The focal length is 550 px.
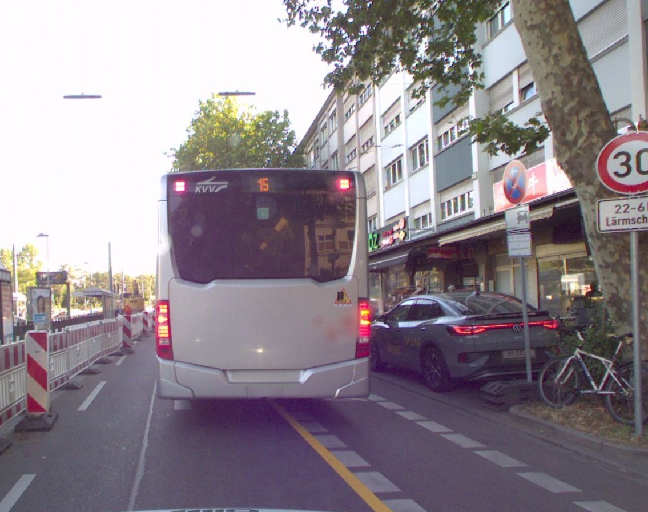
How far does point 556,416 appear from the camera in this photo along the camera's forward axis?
23.0 ft

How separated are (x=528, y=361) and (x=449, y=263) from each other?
15.8 m

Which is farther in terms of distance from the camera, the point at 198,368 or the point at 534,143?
the point at 534,143

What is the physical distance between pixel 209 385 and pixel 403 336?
5.13 meters

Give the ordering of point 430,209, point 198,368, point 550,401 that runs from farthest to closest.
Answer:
1. point 430,209
2. point 550,401
3. point 198,368

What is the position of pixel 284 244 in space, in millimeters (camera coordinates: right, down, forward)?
(-510, -126, 6469)

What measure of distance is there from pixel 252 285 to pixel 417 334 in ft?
14.9

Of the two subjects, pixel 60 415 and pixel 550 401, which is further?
pixel 550 401

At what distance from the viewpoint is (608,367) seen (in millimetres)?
6894

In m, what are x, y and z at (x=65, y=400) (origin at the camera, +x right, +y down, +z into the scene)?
(-3.84, 2.10, 7.48)

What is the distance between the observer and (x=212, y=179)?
253 inches

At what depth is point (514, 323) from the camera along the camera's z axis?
9.01 metres

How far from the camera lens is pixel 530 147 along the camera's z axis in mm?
7750

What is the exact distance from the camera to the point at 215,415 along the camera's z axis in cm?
619

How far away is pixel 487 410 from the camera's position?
7852 millimetres

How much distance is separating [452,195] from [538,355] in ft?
49.4

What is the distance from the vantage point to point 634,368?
6.63 m

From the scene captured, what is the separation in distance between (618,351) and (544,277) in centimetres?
1228

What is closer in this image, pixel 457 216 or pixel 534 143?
pixel 534 143

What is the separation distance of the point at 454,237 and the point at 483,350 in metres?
10.1

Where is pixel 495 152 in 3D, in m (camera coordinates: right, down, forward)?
(2.11, -1.31, 8.03)

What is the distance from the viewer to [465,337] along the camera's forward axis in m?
8.97

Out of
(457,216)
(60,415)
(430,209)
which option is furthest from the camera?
(430,209)
